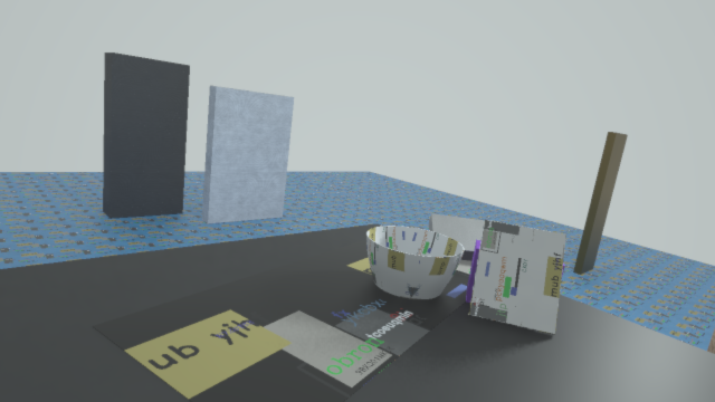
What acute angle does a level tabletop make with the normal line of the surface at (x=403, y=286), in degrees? 21 degrees
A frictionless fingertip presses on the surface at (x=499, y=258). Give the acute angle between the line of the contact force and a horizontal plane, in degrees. 28 degrees
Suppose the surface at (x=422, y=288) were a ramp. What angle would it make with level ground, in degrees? 69 degrees
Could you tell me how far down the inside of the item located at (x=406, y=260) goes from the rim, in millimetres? 63 mm
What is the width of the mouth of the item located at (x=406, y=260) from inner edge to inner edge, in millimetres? 131 mm
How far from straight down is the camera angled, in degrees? 78 degrees
